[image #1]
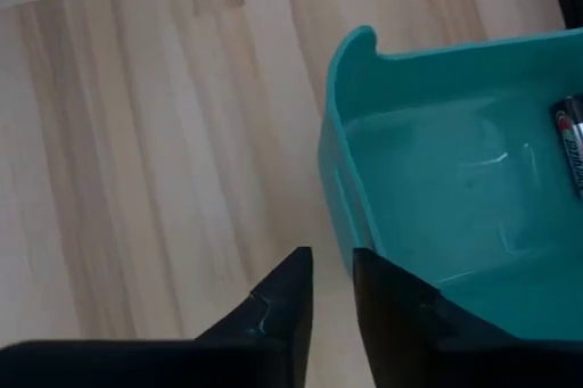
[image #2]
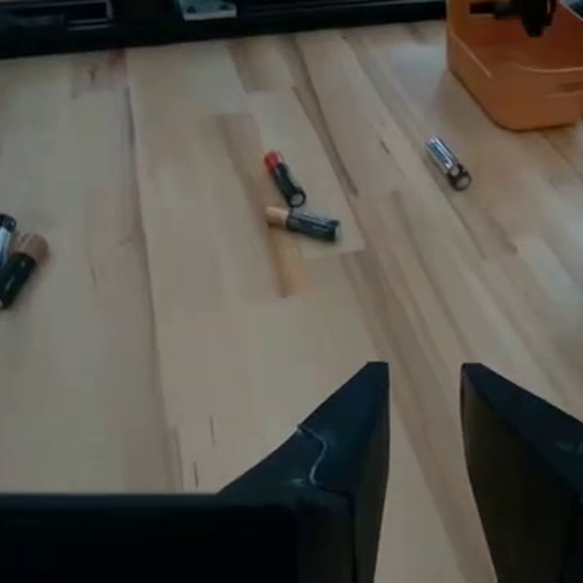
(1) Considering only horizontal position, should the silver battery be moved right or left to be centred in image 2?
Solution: Right.
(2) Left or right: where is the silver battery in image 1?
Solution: Right.
